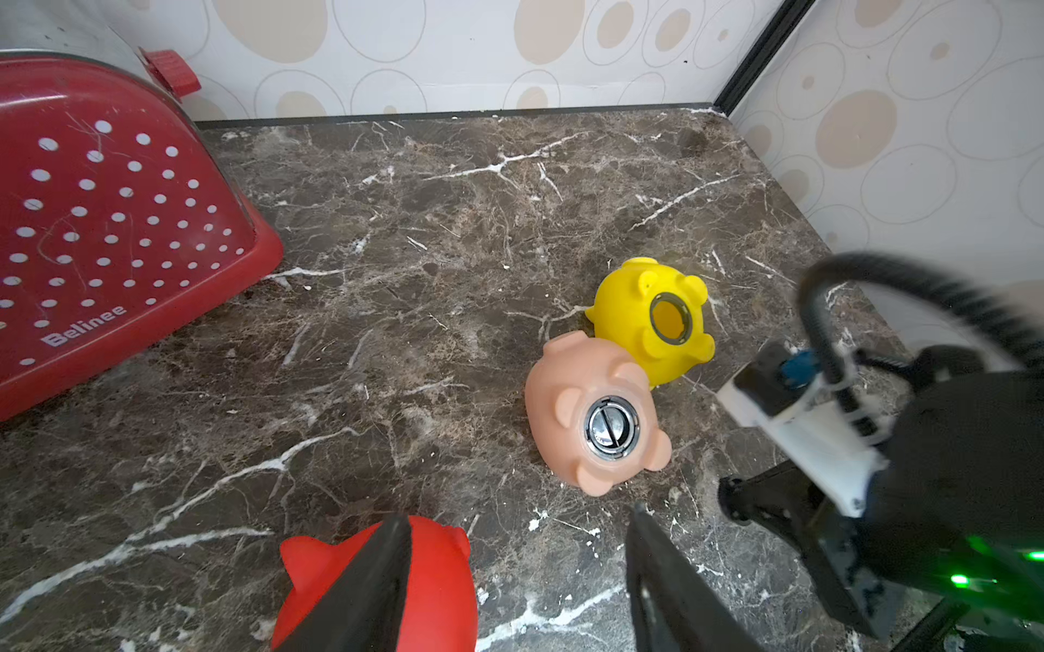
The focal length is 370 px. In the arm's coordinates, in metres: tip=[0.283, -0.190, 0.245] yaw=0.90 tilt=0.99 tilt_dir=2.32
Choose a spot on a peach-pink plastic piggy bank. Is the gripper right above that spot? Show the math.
Peach-pink plastic piggy bank: at (600, 438)
Going straight down, the gripper lands at: (459, 539)
Error right in the image ≈ 0.097 m
Error up in the image ≈ 0.061 m
Image right, in the arm's axes = (cos(yaw), sin(yaw)) = (cos(0.90), sin(0.90)) = (0.622, 0.783)
Image up, in the arm's axes = (-sin(yaw), cos(yaw)) = (-0.783, 0.622)
Move = error right × image right + error up × image up = 0.097 × (0.622, 0.783) + 0.061 × (-0.783, 0.622) = (0.013, 0.114) m
Goal = tip + move = (0.283, -0.190) + (0.013, 0.114) = (0.296, -0.076) m
Distance to move = √(0.013² + 0.114²) = 0.115 m
Lined up (within 0.02 m)? 0.115 ≥ 0.02, so no
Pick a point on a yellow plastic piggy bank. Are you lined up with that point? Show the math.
Yellow plastic piggy bank: at (647, 315)
Going straight down, the gripper lands at: (459, 539)
Error right in the image ≈ 0.150 m
Error up in the image ≈ 0.161 m
Image right, in the arm's axes = (cos(yaw), sin(yaw)) = (cos(0.90), sin(0.90)) = (0.622, 0.783)
Image up, in the arm's axes = (-sin(yaw), cos(yaw)) = (-0.783, 0.622)
Move = error right × image right + error up × image up = 0.150 × (0.622, 0.783) + 0.161 × (-0.783, 0.622) = (-0.033, 0.218) m
Goal = tip + move = (0.283, -0.190) + (-0.033, 0.218) = (0.250, 0.028) m
Distance to move = √((-0.033)² + 0.218²) = 0.220 m
Lined up (within 0.02 m)? 0.220 ≥ 0.02, so no
